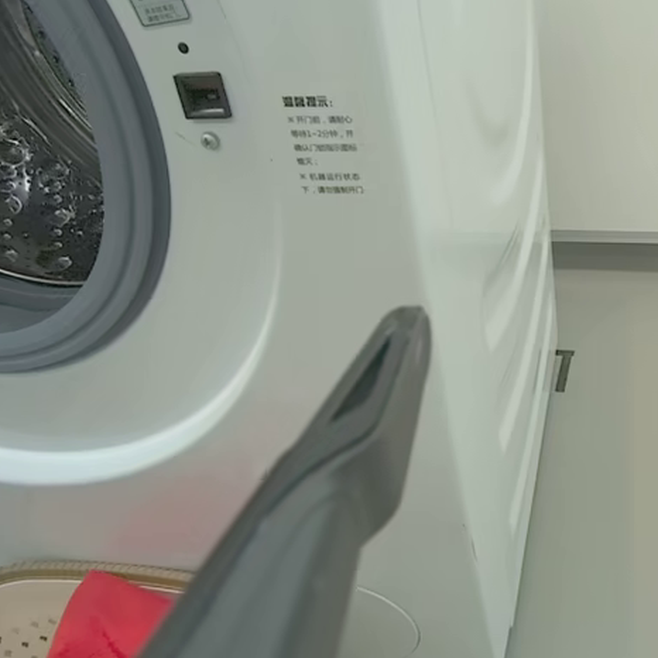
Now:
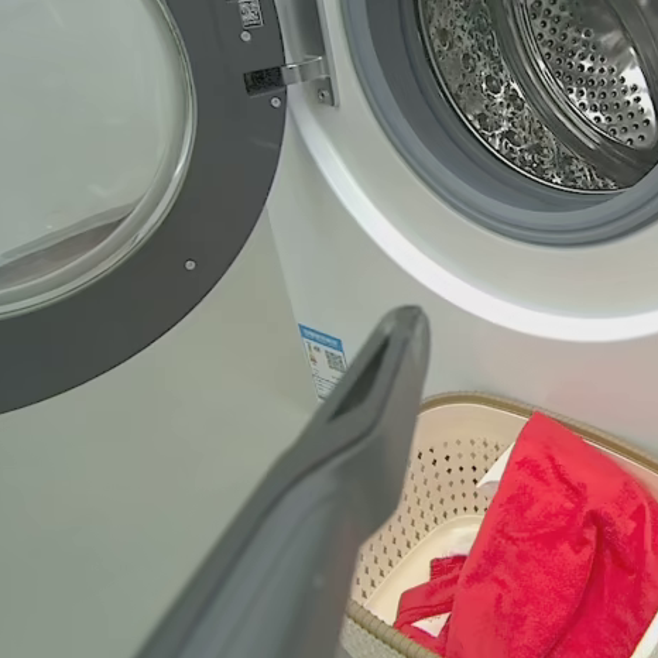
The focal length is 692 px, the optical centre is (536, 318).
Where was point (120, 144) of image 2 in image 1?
out of view
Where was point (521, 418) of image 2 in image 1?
[73, 584]
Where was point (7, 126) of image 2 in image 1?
out of view
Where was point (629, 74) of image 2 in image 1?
hidden
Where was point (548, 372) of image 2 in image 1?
[90, 520]
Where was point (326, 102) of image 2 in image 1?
out of view
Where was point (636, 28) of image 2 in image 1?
hidden
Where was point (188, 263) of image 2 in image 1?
out of view
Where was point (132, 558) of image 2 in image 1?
out of view
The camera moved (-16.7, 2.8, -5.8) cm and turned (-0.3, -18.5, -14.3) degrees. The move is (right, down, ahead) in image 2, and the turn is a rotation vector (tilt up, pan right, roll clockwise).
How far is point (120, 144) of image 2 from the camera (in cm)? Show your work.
In image 1: out of view, so can't triangulate
Estimated depth: about 45.9 cm
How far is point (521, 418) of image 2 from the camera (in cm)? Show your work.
In image 1: (73, 584)
Lens distortion: too large to triangulate
Estimated depth: about 59.5 cm
